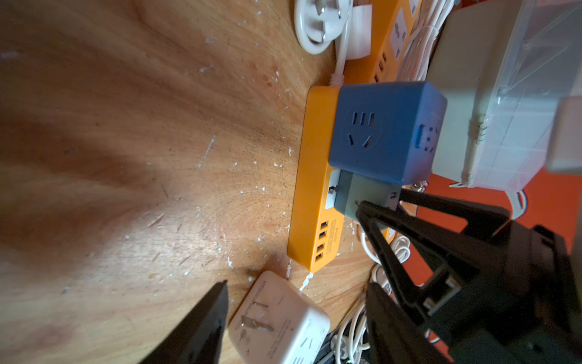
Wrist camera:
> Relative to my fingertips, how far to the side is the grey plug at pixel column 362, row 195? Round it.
Close to 0.06 metres right.
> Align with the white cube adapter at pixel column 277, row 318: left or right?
Easy: left.
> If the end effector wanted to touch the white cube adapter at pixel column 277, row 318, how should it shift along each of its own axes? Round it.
Shift 0.01 metres left, 0.07 metres down and 0.03 metres forward.
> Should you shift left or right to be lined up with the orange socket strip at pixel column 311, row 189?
Right, that's it.
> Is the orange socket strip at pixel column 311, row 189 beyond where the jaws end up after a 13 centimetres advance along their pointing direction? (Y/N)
N
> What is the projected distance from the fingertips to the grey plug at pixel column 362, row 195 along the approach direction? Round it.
0.08 metres.
